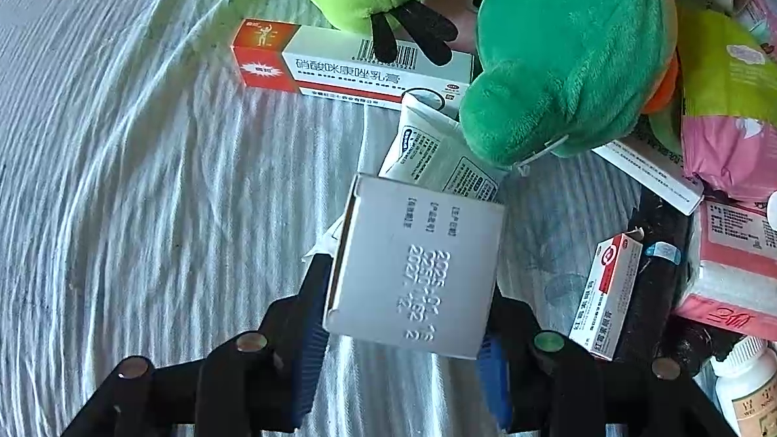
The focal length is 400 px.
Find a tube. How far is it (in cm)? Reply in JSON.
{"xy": [436, 153], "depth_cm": 21.1}
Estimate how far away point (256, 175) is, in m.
0.22
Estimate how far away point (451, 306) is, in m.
0.08
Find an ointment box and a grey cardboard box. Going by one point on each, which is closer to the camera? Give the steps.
Ointment box: at (358, 65), depth ≈ 21.0 cm
Grey cardboard box: at (420, 268), depth ≈ 8.2 cm
Comparison: 8.2 < 21.0
Closer to the camera: grey cardboard box
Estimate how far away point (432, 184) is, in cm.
20.4
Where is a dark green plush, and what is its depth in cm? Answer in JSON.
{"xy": [574, 55], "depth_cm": 13.1}
